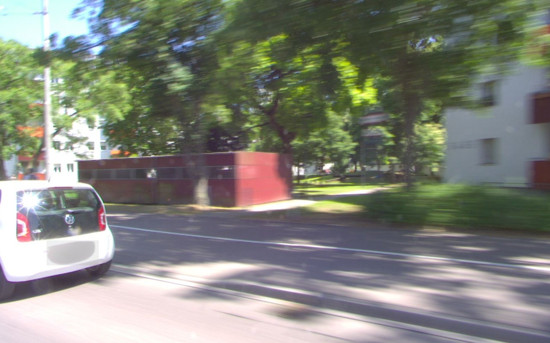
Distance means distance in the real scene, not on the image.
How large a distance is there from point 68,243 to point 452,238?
270 inches

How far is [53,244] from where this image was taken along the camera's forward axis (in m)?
4.17

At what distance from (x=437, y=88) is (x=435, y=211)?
4207 millimetres

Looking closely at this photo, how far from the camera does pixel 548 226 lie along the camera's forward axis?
7.43m

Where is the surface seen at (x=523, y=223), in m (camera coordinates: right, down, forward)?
(5.08, 1.04, 7.69)

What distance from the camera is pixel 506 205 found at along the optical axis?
797cm

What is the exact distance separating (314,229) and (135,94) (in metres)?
9.73

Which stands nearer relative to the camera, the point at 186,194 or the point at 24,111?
the point at 186,194

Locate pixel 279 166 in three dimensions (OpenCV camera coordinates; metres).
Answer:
(0.18, -0.24, 17.95)

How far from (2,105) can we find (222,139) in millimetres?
15697

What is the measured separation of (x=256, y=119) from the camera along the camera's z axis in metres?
29.4

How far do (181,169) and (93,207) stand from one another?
11.6 metres

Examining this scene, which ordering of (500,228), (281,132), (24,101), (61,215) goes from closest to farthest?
1. (61,215)
2. (500,228)
3. (24,101)
4. (281,132)

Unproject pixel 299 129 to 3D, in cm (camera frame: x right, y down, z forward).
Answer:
(157, -273, 2453)

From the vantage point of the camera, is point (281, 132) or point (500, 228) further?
point (281, 132)

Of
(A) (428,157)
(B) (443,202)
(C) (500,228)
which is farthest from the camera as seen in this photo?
(A) (428,157)

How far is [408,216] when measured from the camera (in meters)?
8.57

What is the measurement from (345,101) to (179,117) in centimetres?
1329

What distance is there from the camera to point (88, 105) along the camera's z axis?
65.3 ft

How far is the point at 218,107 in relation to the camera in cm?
1639

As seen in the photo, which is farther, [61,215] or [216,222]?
[216,222]

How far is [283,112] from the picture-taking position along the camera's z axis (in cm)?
2559

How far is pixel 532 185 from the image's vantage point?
15.9m
